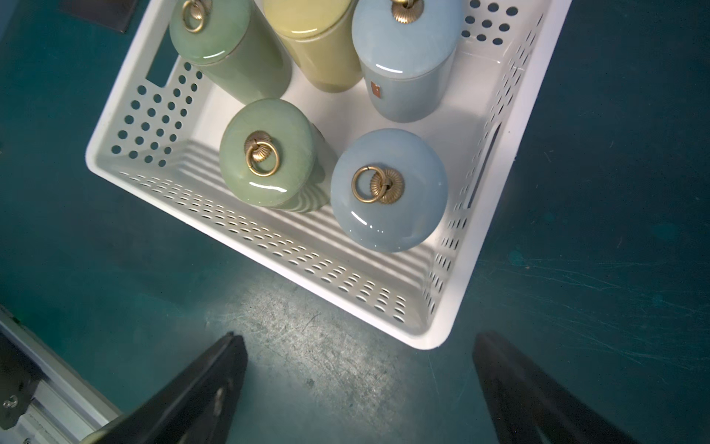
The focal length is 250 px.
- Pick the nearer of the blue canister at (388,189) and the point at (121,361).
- The blue canister at (388,189) is nearer the lens.
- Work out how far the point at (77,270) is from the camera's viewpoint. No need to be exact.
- Roughly 318 millimeters.
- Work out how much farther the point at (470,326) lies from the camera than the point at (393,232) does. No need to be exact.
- Roughly 66 millimeters farther from the camera.
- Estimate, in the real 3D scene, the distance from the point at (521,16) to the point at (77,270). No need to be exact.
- 550 millimeters
